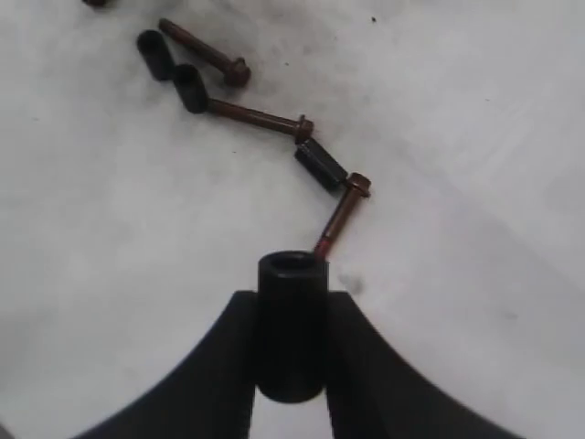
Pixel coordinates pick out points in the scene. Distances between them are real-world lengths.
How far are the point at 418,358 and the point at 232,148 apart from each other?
0.18 metres

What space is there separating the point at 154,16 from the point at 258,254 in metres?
0.18

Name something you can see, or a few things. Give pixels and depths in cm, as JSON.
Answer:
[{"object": "black sleeve", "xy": [292, 358], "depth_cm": 10.4}]

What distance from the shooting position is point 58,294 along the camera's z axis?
0.908ft

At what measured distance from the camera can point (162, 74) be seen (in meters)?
0.30

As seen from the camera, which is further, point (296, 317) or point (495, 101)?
point (495, 101)

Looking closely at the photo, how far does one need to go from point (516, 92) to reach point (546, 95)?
0.02 meters

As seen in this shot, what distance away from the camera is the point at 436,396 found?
7.2cm

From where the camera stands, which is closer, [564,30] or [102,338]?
[102,338]

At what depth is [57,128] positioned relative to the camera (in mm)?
300

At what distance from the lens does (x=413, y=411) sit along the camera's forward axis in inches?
2.65

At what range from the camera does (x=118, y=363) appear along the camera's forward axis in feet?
0.88

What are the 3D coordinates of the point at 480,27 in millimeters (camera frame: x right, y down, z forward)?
(137, -125, 332)

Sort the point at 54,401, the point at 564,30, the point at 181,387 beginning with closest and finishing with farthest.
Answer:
the point at 181,387 → the point at 54,401 → the point at 564,30

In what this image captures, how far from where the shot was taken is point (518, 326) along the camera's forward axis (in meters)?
0.28

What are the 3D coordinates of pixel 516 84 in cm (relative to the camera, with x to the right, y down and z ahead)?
(15.9, -8.1, 32.2)

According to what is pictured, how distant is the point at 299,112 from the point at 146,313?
0.16 m

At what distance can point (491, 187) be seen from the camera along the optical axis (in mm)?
304
